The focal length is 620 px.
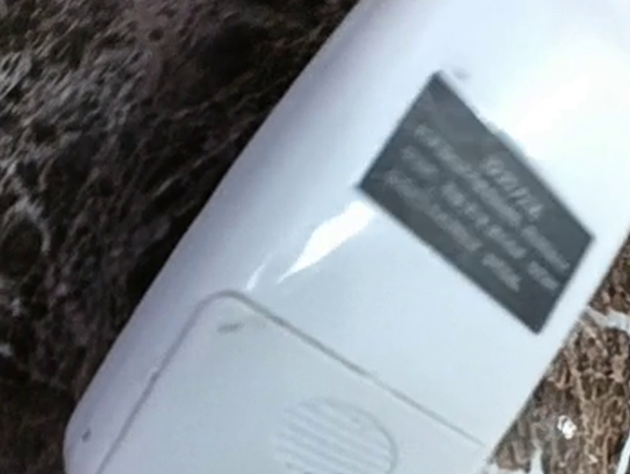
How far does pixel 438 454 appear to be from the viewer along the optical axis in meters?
0.077

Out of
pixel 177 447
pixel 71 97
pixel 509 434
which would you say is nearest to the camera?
pixel 177 447

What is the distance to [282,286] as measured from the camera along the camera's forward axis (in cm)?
6.5

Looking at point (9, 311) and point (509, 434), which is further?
point (509, 434)

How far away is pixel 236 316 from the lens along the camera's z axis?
6.4 cm

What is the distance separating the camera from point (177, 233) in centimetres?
9.1

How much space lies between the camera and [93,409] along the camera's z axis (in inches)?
2.54

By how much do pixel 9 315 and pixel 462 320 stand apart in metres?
0.058

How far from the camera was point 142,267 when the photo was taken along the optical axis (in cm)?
8.7

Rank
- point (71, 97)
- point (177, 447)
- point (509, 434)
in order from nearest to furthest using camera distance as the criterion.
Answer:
point (177, 447) → point (71, 97) → point (509, 434)

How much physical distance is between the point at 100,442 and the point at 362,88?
0.047 m

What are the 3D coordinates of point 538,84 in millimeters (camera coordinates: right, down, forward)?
(28, -20, 74)

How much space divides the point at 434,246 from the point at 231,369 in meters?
0.027

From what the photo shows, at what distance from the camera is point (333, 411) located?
0.070 metres

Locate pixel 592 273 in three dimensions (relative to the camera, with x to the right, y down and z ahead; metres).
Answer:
(0.040, 0.005, 0.084)

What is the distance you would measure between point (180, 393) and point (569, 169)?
0.186ft

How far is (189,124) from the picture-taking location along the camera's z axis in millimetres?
95

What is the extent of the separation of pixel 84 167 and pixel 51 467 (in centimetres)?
4.1

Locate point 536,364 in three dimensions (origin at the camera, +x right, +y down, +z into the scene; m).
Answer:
(0.031, 0.018, 0.082)

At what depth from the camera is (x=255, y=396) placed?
66 millimetres

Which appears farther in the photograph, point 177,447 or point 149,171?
point 149,171

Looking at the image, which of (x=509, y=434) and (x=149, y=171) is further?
(x=509, y=434)

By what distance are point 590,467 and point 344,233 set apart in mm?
120
